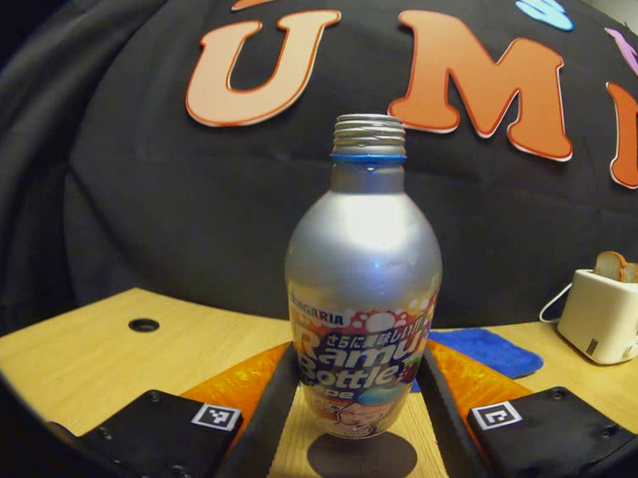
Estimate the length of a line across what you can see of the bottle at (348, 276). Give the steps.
True span ≈ 5.9 cm
Edge pixels: (285, 276), (440, 276)
Span in pixels = 440 − 285 = 155 px
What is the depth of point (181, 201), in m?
0.366
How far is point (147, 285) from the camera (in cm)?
39.6
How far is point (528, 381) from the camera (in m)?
0.257
